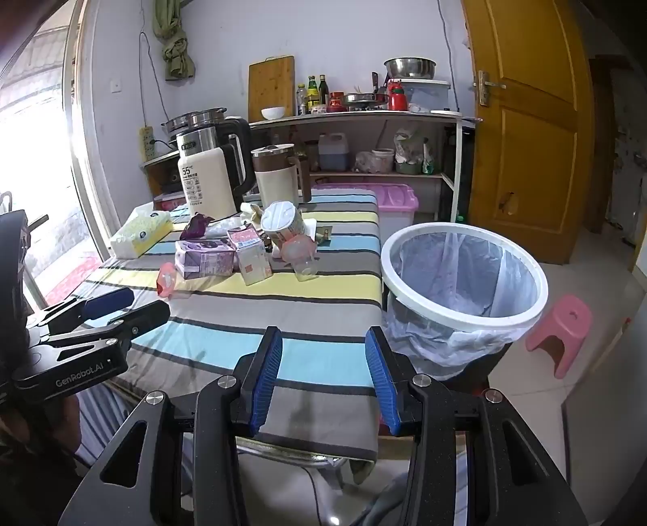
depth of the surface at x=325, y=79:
113.1 cm
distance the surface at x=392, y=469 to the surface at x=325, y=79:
176.1 cm
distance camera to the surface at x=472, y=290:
40.2 cm
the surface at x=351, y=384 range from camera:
17.9 cm
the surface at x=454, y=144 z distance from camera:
105.5 cm
